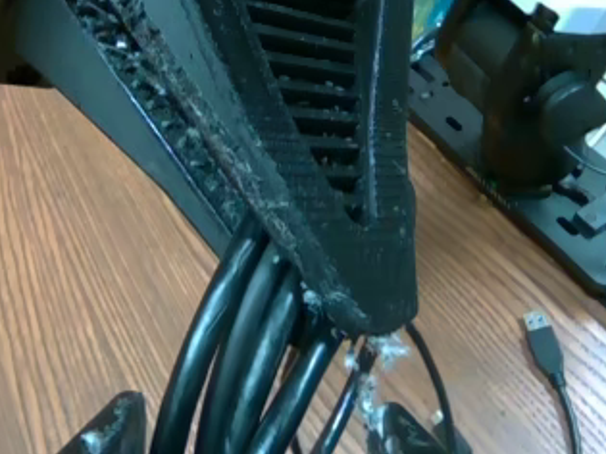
**Where along the depth axis is the spot at pixel <43, 408>, counting from the camera? Use m.**
0.440 metres.

**Where along the depth axis is the spot at pixel <499, 226>, counting from the camera? Use m.**
0.443 metres.

**Where along the depth axis is the spot at pixel <264, 6>, counting from the camera? Use m.**
0.098 metres.

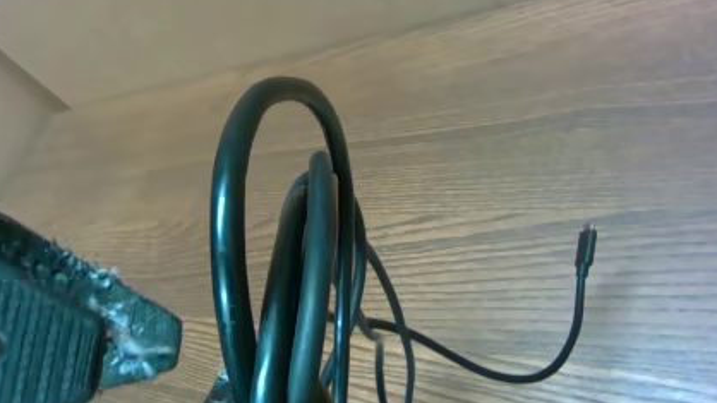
**Where along the depth axis is the small plug seen at <589, 246>, counting from the camera? Use m.**
0.432 metres.

**Where along the depth axis is the spot at pixel <601, 112>, counting from the camera? Use m.**
0.489 metres.

**Where along the depth axis is the spot at pixel <484, 186>, counting from the camera? Use m.**
0.501 metres.

